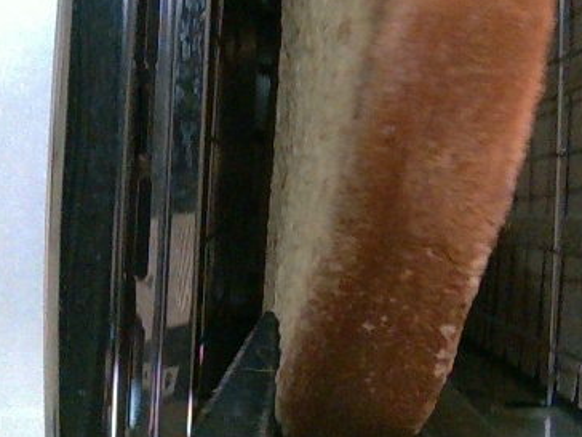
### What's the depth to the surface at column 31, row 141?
31.5 cm.

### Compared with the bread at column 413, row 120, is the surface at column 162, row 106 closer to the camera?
Nope.

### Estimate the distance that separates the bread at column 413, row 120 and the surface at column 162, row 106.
8.5 cm.

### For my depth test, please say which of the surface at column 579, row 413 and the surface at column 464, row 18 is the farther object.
The surface at column 579, row 413.

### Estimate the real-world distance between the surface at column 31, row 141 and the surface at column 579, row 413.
26.9 cm.

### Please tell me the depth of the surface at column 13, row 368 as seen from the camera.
31.5 cm.

